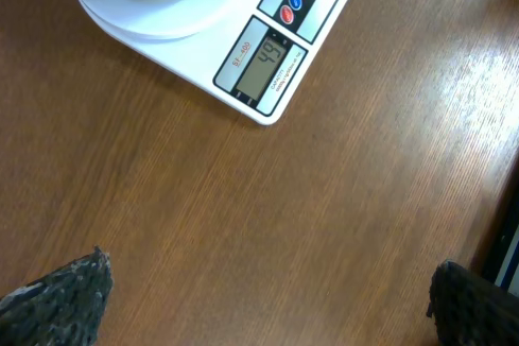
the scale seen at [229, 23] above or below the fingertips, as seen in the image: Above
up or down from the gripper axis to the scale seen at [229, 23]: Up
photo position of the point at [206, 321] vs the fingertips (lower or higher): Lower
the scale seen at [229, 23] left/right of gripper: Left
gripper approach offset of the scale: 229 mm
